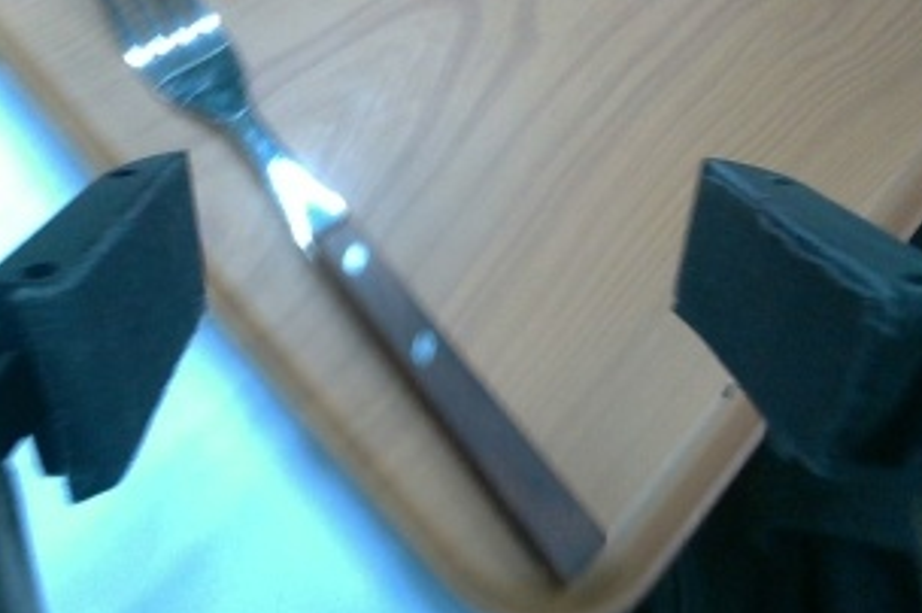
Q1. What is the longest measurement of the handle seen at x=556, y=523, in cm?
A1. 10 cm end to end.

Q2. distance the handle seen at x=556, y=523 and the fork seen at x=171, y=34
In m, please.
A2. approx 0.16 m

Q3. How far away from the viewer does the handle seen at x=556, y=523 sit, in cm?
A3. That's 16 cm.

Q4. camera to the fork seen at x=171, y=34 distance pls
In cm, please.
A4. Maybe 18 cm.

